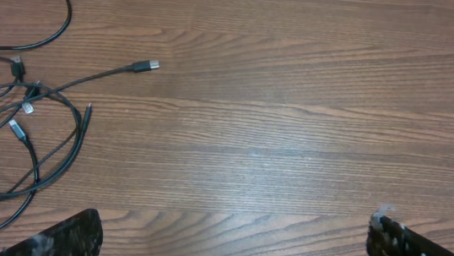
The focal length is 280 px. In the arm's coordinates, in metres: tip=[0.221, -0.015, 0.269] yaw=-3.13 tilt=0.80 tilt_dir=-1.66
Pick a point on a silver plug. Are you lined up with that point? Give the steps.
Silver plug: at (144, 64)
Where the gripper would land if it went straight down: (216, 226)
Offset right in the picture ≈ -0.116 m
Offset up in the picture ≈ 0.230 m
Picture right, in the arm's axes = (cos(yaw), sin(yaw)) = (cos(-3.13), sin(-3.13)) = (-1.000, -0.012)
Picture up, in the arm's axes = (-sin(yaw), cos(yaw)) = (0.012, -1.000)
Move = offset right * picture right + offset up * picture up = -0.116 * (-1.000, -0.012) + 0.230 * (0.012, -1.000) = (0.119, -0.229) m
Target = tip + move = (0.221, -0.015) + (0.119, -0.229) = (0.340, -0.244) m
Distance to move = sqrt(0.119^2 + (-0.229)^2) = 0.258 m
Lined up (within 0.02 m)? 0.258 >= 0.02, so no
